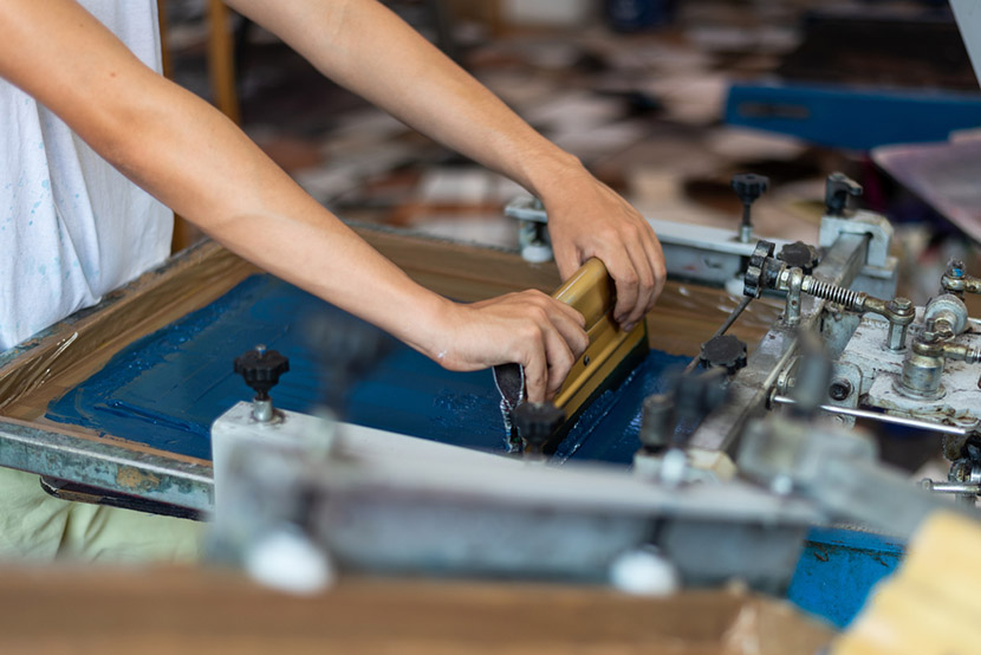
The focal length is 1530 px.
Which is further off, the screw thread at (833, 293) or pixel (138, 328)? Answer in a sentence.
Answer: Ranking the screw thread at (833, 293) and pixel (138, 328) by depth, the farther comes out as pixel (138, 328).
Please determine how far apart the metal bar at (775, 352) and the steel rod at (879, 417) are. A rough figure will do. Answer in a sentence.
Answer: A straight line from the metal bar at (775, 352) to the steel rod at (879, 417) would be 0.1 m long.
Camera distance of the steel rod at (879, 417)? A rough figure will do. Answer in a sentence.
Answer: Relative to the camera, the steel rod at (879, 417) sits at a depth of 1.2 m.
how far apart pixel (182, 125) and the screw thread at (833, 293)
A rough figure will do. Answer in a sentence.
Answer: Measured in 3D, the distance from pixel (182, 125) to the screw thread at (833, 293) is 0.5 m.
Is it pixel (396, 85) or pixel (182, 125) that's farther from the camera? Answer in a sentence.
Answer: When pixel (396, 85) and pixel (182, 125) are compared by camera distance, the farther is pixel (396, 85).
